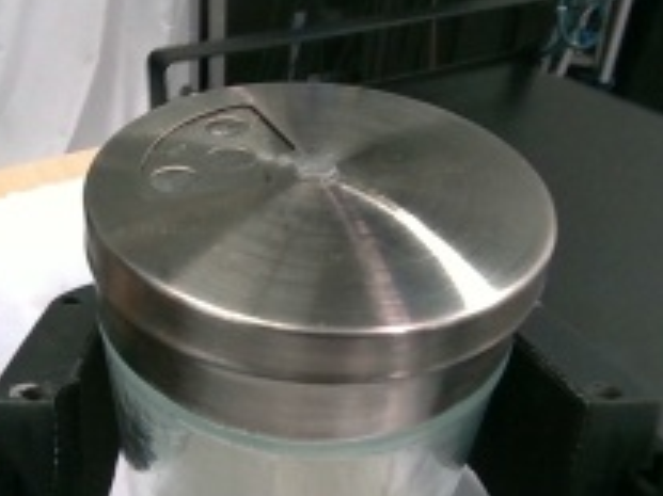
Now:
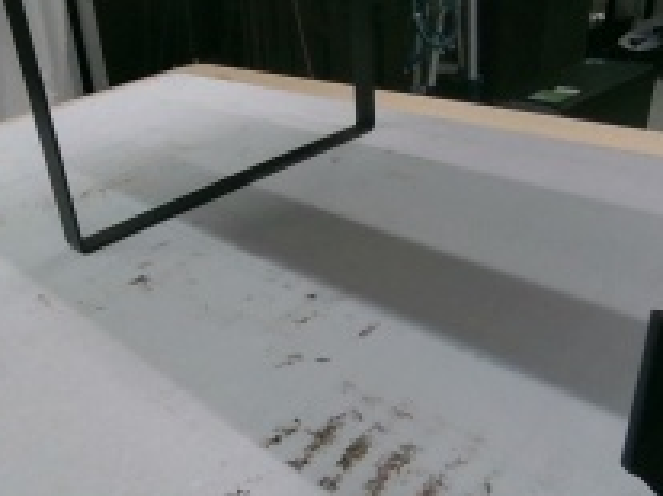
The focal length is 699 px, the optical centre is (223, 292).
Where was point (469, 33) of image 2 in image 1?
[612, 36]
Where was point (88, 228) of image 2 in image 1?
hidden
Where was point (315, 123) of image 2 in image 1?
hidden
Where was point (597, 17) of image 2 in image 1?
out of view
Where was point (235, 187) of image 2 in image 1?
hidden
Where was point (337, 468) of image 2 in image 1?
out of view
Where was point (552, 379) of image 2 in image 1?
out of view
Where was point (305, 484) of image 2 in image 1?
out of view
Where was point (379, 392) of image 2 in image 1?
out of view
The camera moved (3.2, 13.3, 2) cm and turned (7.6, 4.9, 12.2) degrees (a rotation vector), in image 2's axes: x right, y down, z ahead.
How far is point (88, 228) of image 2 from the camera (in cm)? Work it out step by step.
In image 1: hidden, so can't triangulate
Estimated depth ≈ 35.8 cm
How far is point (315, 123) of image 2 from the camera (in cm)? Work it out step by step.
In image 1: hidden, so can't triangulate
Estimated depth ≈ 45.8 cm
